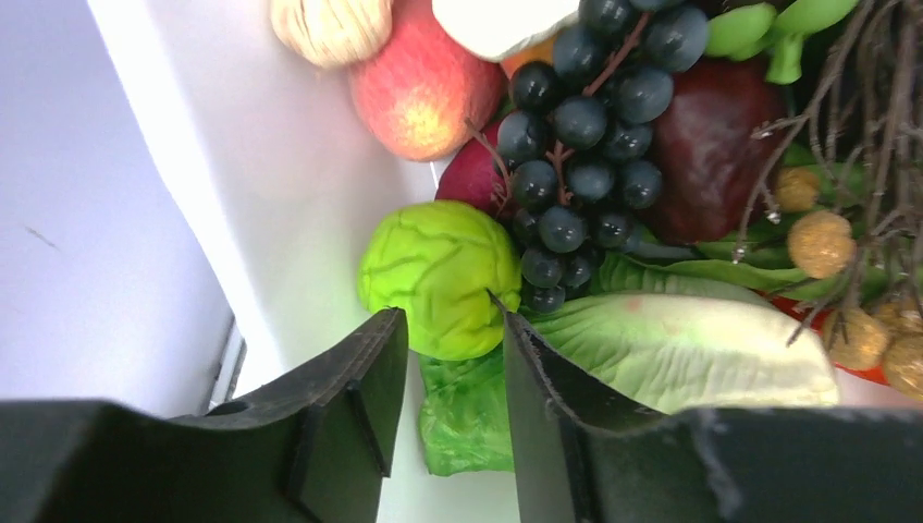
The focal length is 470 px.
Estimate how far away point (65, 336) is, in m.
0.24
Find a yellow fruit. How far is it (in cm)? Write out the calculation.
Pixel: (822, 244)
Edge pixels: (807, 215), (836, 274)
Apparent size = √((836 - 807)² + (274 - 215)²) = 66 px
Real size ≈ 2.3 cm
Depth = focal length × real size / apparent size = 470 × 2.3 / 66 = 16.4 cm
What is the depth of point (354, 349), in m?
0.11
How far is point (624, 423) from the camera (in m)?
0.07
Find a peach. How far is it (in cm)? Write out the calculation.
Pixel: (425, 86)
Edge pixels: (382, 49), (467, 131)
Apparent size = √((467 - 382)² + (131 - 49)²) = 118 px
Real size ≈ 4.8 cm
Depth = focal length × real size / apparent size = 470 × 4.8 / 118 = 19.1 cm
